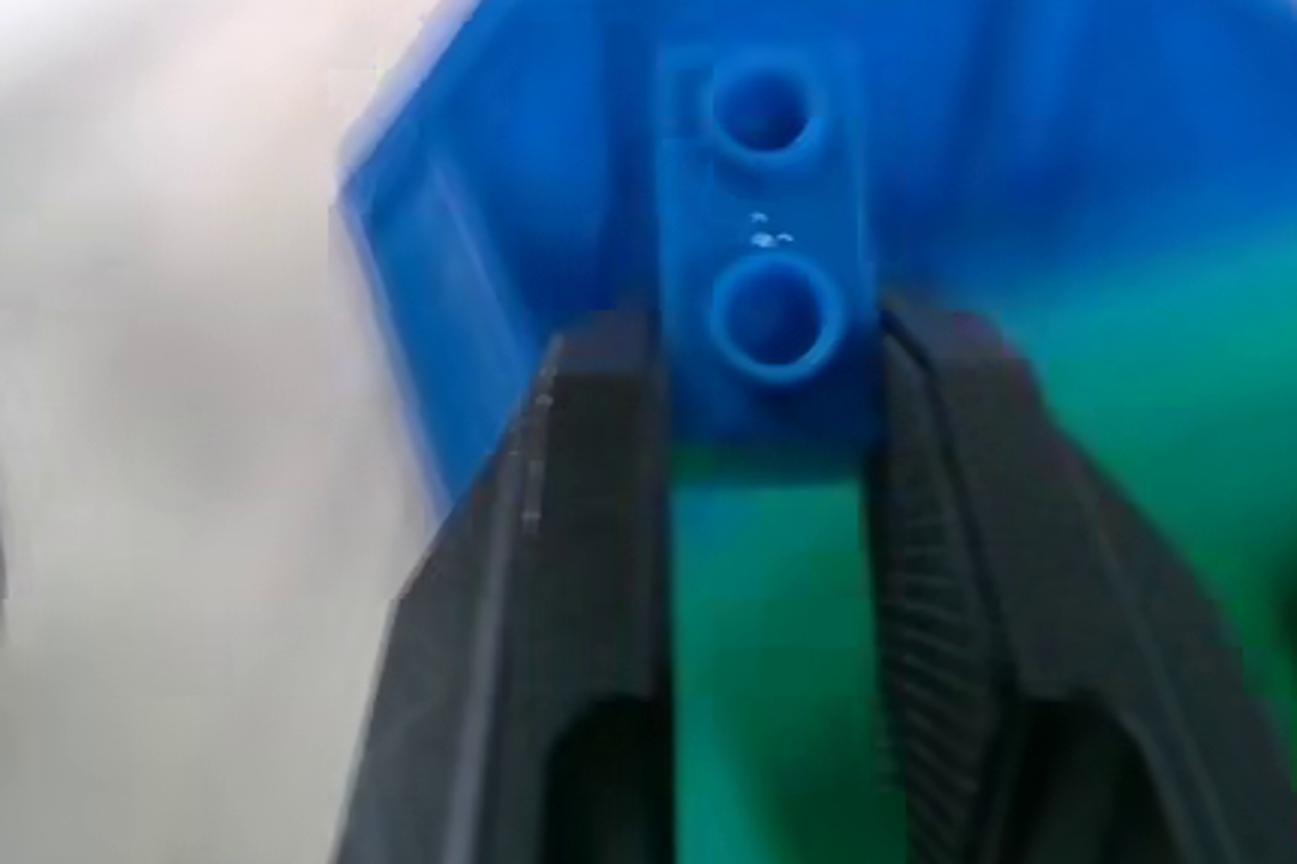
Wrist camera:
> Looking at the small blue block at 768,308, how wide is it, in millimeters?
About 16 mm
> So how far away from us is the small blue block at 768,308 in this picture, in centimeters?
About 9 cm
